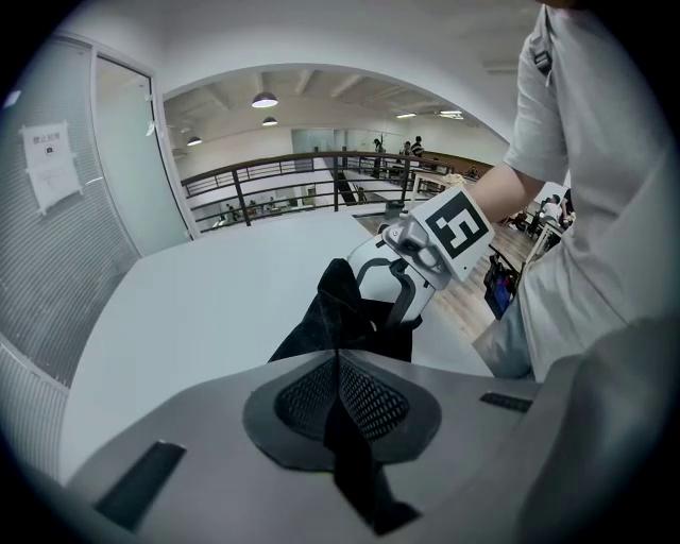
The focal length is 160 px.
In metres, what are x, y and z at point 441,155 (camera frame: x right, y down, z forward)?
(3.752, -4.214, 4.374)

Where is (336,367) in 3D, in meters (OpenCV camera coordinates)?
(0.000, 0.063, 0.099)

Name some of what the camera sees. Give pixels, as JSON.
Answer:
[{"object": "black cloth", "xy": [341, 318]}]

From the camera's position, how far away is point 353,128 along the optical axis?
4377 millimetres

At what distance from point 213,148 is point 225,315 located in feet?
17.412

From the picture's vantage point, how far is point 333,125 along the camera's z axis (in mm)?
4130

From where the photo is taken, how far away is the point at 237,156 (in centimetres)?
346.8

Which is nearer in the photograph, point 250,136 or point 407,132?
point 250,136

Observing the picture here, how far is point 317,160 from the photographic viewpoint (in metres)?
3.351

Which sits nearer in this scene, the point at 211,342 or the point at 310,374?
the point at 310,374

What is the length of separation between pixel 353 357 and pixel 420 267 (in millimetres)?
137

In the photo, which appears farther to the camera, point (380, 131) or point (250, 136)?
point (380, 131)

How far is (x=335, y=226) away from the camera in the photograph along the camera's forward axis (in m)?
0.560

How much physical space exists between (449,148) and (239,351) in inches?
288.30

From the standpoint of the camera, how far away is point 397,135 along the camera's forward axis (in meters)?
4.778

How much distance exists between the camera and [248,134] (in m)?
3.233

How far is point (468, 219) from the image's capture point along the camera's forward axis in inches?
5.33

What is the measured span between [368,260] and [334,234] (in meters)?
0.347
